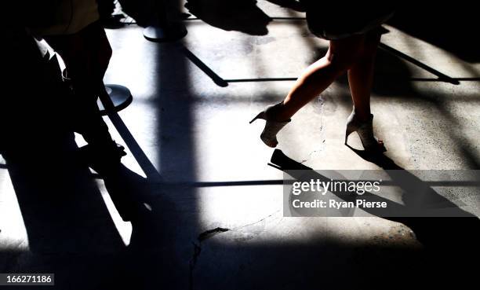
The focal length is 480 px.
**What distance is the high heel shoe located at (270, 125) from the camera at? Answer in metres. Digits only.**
2.19

